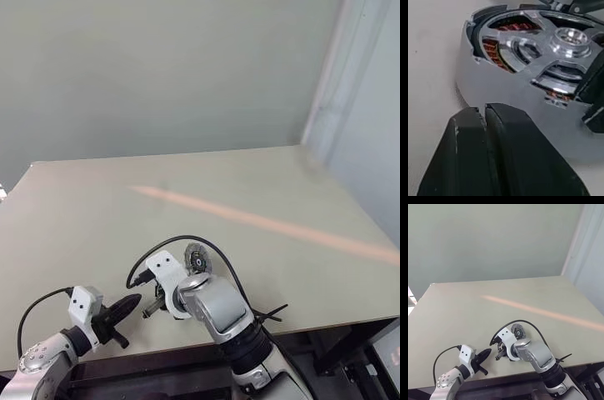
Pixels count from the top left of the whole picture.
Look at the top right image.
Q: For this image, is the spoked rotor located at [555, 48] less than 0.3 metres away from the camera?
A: yes
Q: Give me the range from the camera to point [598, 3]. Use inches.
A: 8.0 inches
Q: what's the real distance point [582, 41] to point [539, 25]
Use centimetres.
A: 2.2 centimetres
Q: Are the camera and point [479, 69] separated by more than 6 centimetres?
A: yes
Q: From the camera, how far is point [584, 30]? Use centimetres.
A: 18.4 centimetres
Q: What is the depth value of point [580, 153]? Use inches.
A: 6.1 inches
